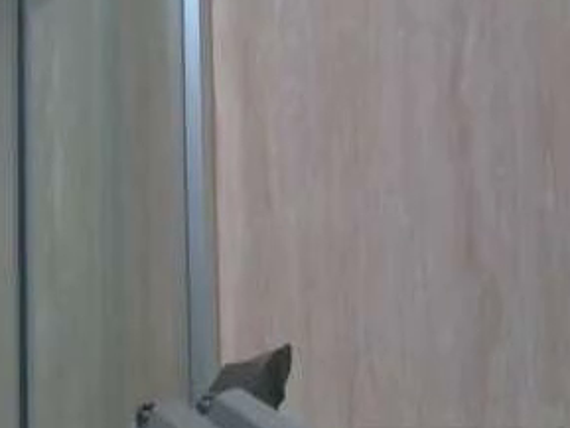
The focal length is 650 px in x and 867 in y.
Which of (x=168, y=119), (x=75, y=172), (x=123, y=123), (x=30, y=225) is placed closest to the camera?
(x=30, y=225)

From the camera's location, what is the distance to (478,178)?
869 mm

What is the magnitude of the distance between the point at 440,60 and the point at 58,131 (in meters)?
0.508

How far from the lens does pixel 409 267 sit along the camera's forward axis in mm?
881

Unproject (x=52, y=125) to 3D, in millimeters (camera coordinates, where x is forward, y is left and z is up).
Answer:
(606, 197, 59)

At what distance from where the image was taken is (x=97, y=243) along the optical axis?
27.36 inches

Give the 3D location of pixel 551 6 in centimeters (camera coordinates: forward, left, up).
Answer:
(85.8, -37.6, 22.3)

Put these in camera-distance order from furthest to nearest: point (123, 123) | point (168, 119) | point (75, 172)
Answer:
point (168, 119) → point (123, 123) → point (75, 172)

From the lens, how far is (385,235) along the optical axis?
89.2cm

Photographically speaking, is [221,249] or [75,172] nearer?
[75,172]

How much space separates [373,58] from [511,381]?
391mm

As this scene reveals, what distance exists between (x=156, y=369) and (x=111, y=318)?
0.499ft

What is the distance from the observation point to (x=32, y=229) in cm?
57.2

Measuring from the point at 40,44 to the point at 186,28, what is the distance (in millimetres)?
350

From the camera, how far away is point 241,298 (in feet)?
3.036

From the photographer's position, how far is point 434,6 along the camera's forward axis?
2.937 ft

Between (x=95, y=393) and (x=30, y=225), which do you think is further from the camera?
(x=95, y=393)

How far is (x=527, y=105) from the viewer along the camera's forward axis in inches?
33.87

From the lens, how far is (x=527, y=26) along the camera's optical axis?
0.865 meters

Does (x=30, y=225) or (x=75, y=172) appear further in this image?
(x=75, y=172)

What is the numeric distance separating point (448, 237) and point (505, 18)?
0.823 ft

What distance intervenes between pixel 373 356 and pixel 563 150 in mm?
341

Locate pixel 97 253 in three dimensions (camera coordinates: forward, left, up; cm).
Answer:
(69.5, 18.2, -2.8)
